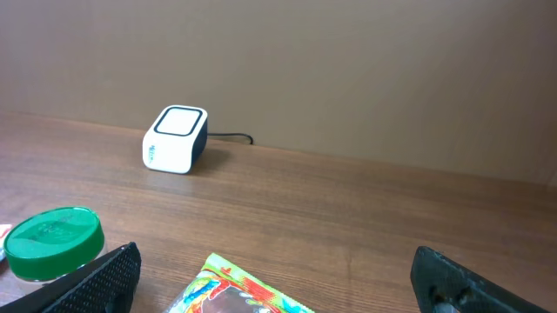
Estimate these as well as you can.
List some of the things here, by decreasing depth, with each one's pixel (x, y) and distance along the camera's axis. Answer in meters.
white cube device: [177, 137], 0.485 m
colorful plastic snack bag: [220, 286], 0.256 m
jar with green lid: [48, 246], 0.218 m

